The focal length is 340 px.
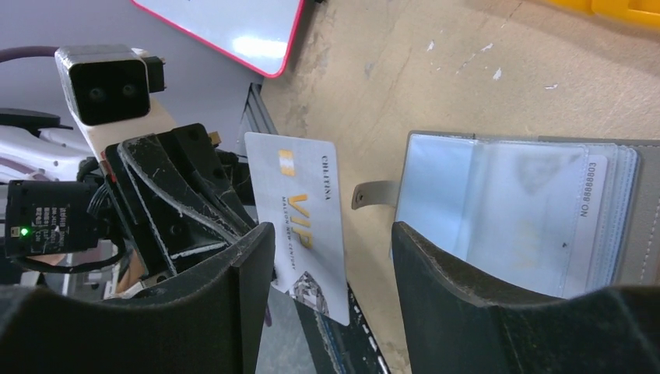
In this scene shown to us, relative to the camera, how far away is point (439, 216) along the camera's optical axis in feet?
0.74

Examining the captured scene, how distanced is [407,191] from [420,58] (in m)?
0.11

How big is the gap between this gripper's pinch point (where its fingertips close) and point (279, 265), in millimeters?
41

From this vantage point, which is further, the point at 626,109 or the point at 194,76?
the point at 194,76

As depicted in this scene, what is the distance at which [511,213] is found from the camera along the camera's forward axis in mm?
182

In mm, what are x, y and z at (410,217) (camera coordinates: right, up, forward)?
(53, -18, 243)

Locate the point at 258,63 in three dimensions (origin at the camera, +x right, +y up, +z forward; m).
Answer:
(-0.116, 0.192, 0.501)

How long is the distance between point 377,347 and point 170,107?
24.15 inches

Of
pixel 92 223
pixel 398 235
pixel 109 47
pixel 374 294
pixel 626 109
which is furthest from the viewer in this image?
pixel 374 294

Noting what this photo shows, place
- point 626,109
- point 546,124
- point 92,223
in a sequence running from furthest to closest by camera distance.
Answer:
point 92,223
point 546,124
point 626,109

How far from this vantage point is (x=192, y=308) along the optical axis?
0.209ft

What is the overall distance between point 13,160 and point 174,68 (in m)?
0.35

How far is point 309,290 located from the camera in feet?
0.54

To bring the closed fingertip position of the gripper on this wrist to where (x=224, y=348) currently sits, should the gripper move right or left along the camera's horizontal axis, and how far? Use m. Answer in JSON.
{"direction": "left", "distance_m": 0.026}

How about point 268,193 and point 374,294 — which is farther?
point 374,294

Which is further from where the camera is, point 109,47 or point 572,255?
point 109,47

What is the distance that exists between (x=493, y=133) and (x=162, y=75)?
0.22 m

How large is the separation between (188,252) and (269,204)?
8.0cm

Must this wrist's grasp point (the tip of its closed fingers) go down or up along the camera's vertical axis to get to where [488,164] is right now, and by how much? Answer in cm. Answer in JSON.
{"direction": "up", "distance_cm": 3.1}

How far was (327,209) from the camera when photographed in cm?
13.9

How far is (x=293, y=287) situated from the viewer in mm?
172

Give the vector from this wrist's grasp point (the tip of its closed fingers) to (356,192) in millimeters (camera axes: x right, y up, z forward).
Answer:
(17, 16, 116)

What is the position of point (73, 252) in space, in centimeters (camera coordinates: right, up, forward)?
(-19.5, -4.4, 24.8)

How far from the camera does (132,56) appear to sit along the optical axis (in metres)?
0.21

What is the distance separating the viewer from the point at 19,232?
0.739 ft

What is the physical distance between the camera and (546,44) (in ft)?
0.60
